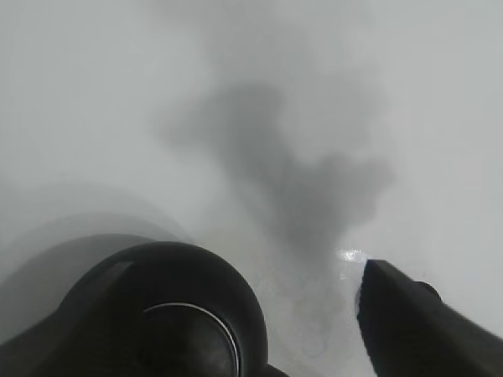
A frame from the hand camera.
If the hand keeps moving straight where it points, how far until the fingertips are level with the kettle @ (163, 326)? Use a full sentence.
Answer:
Along where the gripper points, the separation between its tips and the kettle @ (163, 326) is 9.3 cm.
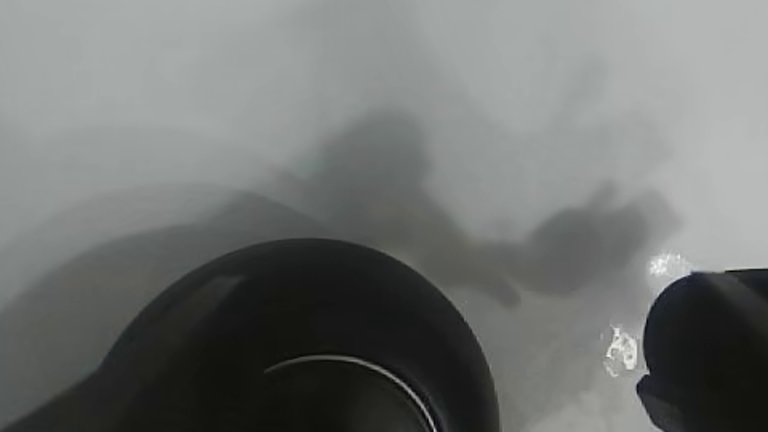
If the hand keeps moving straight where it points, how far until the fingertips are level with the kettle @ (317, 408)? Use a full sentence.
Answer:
Along where the gripper points, the separation between its tips and the kettle @ (317, 408) is 9.2 cm.
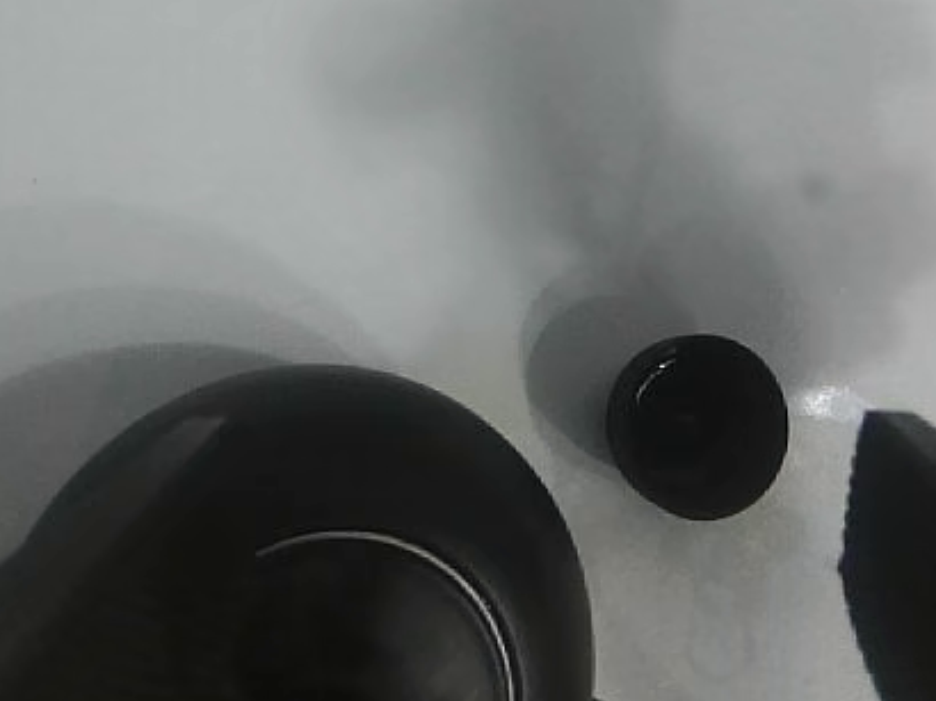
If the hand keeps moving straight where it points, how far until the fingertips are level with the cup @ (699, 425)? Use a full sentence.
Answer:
Along where the gripper points, the separation between its tips and the cup @ (699, 425) is 19.9 cm.
